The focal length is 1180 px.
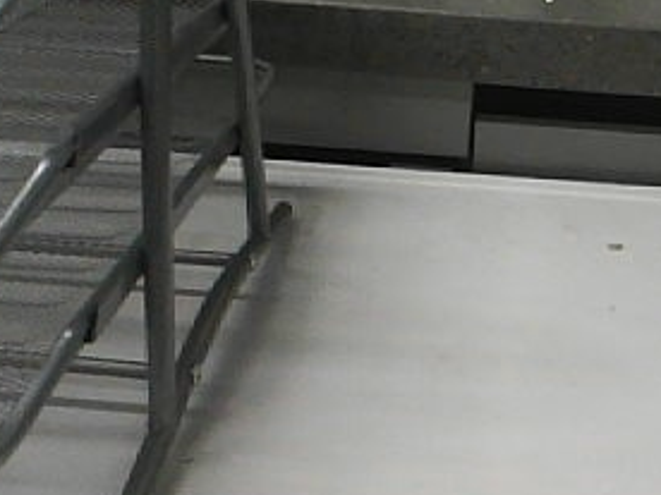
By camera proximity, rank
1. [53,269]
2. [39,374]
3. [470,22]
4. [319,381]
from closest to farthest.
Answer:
[39,374], [319,381], [53,269], [470,22]

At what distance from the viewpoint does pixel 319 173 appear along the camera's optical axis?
27.01 inches

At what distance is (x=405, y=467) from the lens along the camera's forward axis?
16.96 inches

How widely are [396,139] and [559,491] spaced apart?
315 millimetres

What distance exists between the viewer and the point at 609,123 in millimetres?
680

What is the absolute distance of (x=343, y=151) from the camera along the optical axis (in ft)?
2.29

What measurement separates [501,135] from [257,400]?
0.27 m

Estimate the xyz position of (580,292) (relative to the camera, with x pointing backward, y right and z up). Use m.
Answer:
(-0.556, 0.120, -0.021)

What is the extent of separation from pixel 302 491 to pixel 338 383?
7.3cm

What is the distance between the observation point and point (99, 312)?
15.08 inches

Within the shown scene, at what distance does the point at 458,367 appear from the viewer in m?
0.49

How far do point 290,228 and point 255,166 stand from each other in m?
0.07

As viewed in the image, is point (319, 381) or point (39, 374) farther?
point (319, 381)

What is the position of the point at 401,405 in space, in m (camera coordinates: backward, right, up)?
(-0.468, 0.028, -0.063)

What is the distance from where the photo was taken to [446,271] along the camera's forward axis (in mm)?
575

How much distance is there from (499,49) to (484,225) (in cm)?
10.1

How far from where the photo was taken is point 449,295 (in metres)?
0.56

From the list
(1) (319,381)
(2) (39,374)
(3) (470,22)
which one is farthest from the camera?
(3) (470,22)

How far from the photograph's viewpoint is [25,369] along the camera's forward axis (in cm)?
46.7

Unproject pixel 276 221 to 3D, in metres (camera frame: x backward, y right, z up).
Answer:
(-0.610, -0.027, 0.013)

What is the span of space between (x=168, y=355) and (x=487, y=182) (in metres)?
0.30

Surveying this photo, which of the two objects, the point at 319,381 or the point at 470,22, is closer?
the point at 319,381
